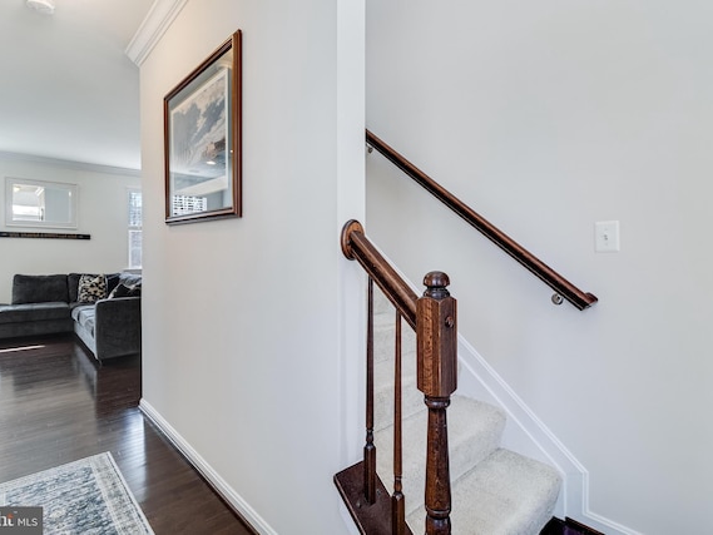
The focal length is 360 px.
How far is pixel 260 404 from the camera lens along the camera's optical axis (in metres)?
1.43

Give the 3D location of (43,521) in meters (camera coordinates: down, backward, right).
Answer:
(1.04, -1.47, -1.28)

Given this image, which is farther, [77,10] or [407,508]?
[77,10]

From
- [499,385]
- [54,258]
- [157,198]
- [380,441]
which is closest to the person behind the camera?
[380,441]

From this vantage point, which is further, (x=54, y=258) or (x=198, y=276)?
(x=54, y=258)

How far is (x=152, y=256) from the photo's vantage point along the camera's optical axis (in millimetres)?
2467

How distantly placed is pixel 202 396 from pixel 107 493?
1.81 ft

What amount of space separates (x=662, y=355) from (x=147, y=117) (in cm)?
310

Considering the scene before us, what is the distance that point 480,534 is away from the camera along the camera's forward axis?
1.11 meters

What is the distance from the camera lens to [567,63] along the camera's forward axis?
1404 millimetres

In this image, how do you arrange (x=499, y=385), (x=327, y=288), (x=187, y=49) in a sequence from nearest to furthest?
1. (x=327, y=288)
2. (x=499, y=385)
3. (x=187, y=49)

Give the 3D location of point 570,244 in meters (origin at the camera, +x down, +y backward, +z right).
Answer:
(-0.09, -1.42, 0.84)

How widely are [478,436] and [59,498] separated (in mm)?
1869

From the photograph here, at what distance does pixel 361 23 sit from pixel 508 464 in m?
1.72

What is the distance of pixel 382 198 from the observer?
227cm

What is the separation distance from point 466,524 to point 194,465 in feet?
4.71

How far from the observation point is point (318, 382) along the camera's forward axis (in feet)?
3.75

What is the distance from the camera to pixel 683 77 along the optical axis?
3.76 feet

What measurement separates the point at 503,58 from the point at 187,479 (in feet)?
8.21

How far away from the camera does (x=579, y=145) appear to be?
1.38 meters

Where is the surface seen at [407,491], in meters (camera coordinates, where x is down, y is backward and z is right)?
(0.73, -1.17, 0.17)

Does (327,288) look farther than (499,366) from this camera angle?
No

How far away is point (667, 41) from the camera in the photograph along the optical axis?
1.17 meters
